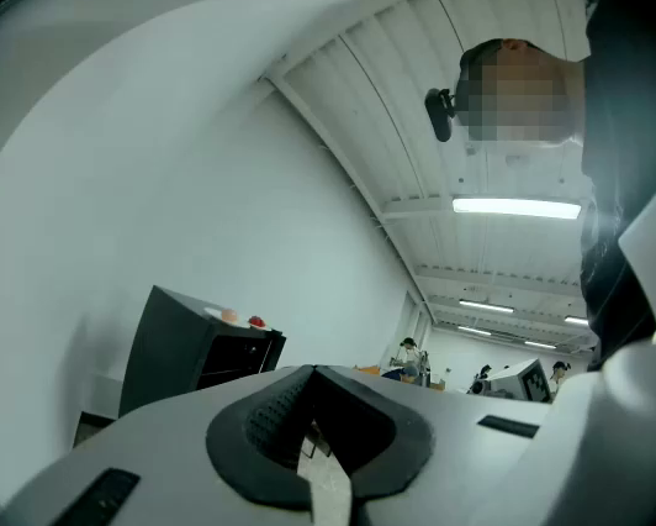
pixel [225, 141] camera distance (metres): 1.1
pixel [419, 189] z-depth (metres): 2.1
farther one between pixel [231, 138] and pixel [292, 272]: pixel [292, 272]
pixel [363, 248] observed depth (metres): 2.4
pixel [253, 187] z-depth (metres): 1.2
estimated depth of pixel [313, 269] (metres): 1.7
